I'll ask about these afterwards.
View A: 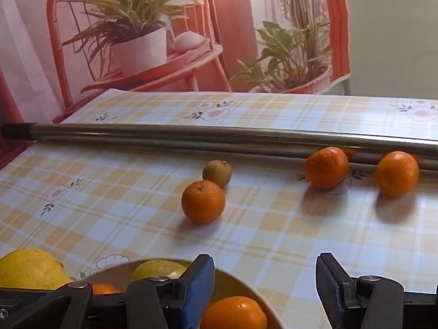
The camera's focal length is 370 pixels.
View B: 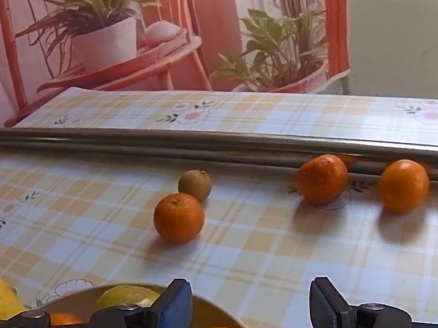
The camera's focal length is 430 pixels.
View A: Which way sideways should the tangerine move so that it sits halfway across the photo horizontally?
left

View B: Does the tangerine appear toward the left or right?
right

